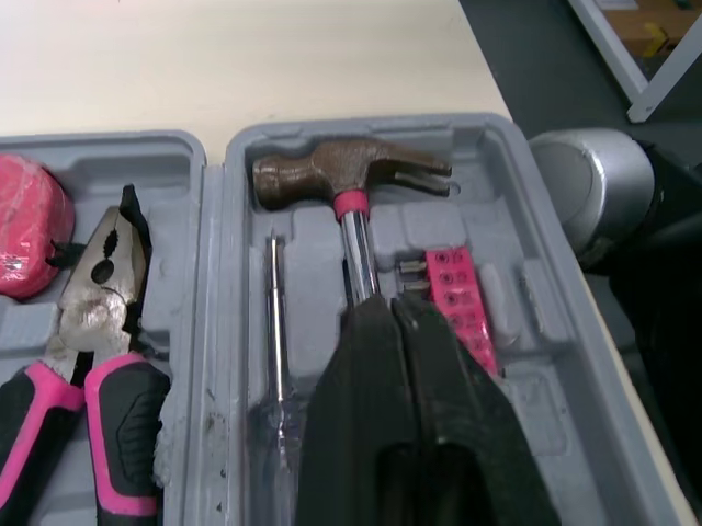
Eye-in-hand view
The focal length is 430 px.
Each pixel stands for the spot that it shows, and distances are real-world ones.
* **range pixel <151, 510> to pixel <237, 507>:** 2.3 cm.
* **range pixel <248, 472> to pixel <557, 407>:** 9.6 cm.
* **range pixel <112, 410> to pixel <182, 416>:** 1.9 cm.
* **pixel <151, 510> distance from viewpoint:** 11.0 cm.
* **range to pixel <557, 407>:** 13.6 cm.
